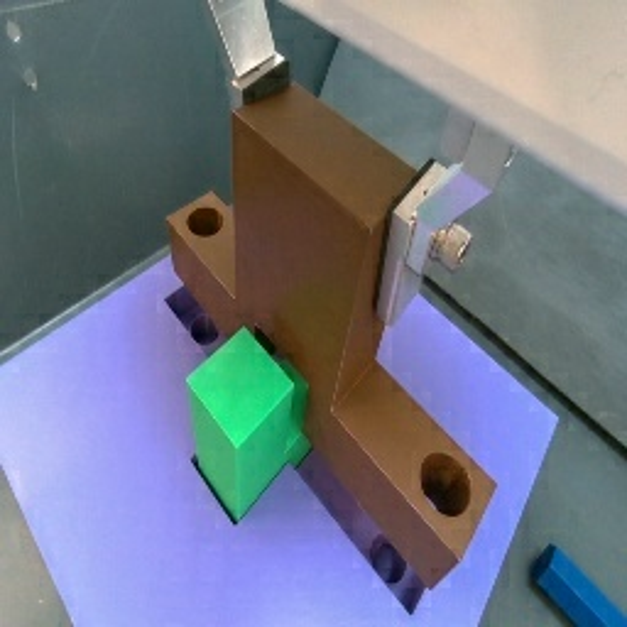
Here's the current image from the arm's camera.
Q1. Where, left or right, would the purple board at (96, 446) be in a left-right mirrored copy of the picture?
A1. right

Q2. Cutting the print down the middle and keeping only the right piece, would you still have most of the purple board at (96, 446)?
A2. no

